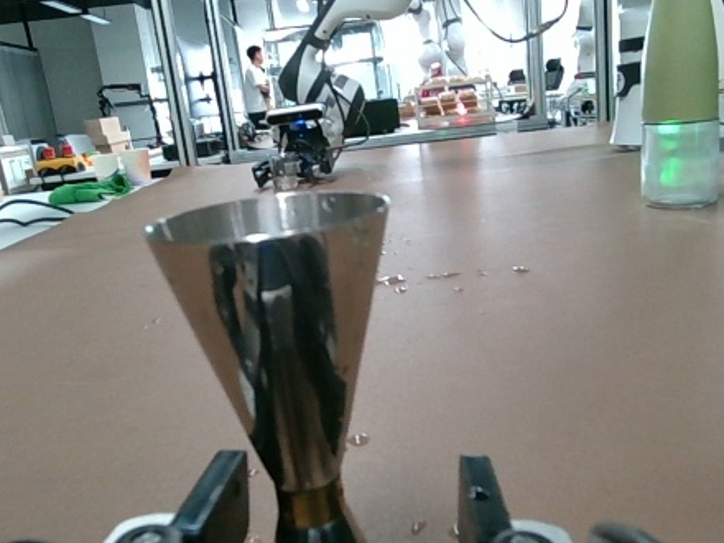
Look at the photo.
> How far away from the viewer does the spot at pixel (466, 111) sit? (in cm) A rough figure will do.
258 cm, roughly.
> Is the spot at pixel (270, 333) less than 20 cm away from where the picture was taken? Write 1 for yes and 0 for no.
1
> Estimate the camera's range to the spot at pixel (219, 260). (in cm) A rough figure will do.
The spot at pixel (219, 260) sits about 10 cm away.
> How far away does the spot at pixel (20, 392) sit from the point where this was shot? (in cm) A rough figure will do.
Depth: 36 cm.
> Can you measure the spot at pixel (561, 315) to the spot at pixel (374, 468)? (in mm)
About 182 mm, straight-line.
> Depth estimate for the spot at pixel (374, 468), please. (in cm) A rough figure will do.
The spot at pixel (374, 468) sits about 25 cm away.
